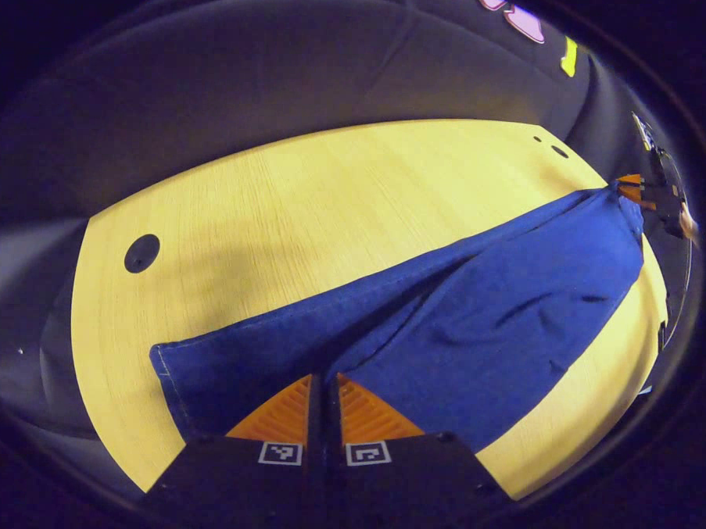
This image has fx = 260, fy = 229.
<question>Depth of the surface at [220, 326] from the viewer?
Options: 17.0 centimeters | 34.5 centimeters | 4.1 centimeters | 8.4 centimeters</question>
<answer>17.0 centimeters</answer>
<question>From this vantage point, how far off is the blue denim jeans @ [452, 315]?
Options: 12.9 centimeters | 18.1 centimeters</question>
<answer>18.1 centimeters</answer>
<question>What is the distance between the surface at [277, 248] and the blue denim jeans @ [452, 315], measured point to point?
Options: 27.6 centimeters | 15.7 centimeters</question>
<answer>15.7 centimeters</answer>
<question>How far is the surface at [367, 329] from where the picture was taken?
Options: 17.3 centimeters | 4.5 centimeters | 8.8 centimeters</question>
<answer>17.3 centimeters</answer>
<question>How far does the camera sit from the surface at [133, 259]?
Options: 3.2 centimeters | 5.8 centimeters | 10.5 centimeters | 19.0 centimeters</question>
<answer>19.0 centimeters</answer>
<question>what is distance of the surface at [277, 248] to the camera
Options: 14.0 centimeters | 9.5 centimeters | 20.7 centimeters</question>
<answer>20.7 centimeters</answer>
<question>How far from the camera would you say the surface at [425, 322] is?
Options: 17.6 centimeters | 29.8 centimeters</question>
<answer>17.6 centimeters</answer>
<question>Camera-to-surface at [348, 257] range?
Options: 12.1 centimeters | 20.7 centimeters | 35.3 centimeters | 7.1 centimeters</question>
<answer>20.7 centimeters</answer>
